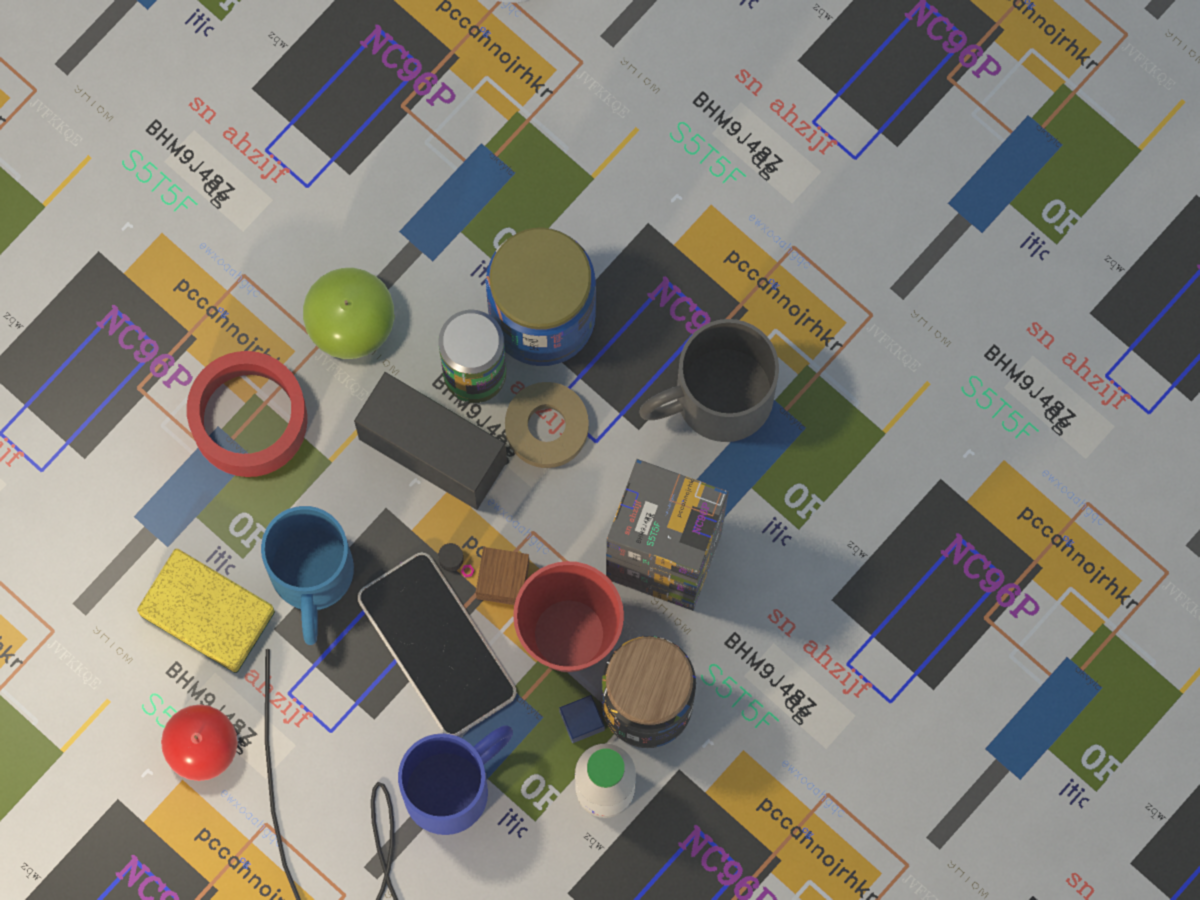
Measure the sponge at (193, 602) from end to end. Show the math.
Physical size ≈ 9.8 cm
Opposite edges: (155, 580), (256, 640)
Apparent size = √((256 - 155)² + (640 - 580)²) = 117 px
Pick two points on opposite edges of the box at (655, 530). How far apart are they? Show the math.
Physical size ≈ 8.3 cm
Opposite edges: (615, 516), (714, 552)
Apparent size = √((714 - 615)² + (552 - 516)²) = 105 px
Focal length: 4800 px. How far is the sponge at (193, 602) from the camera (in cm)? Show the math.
Depth = focal length · physical size / apparent size = 4800 · 9.8 / 117 = 402.1 cm
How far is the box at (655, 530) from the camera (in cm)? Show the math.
Depth = focal length · physical size / apparent size = 4800 · 8.3 / 105 = 379.4 cm
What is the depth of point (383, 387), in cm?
392.6
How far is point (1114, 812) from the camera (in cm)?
395.0
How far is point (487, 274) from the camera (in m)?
3.898
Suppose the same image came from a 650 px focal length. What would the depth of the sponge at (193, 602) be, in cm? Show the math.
Depth = focal length · physical size / apparent size = 650 · 9.8 / 117 = 54.4 cm
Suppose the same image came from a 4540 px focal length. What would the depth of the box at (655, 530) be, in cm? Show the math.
Depth = focal length · physical size / apparent size = 4540 · 8.3 / 105 = 358.9 cm
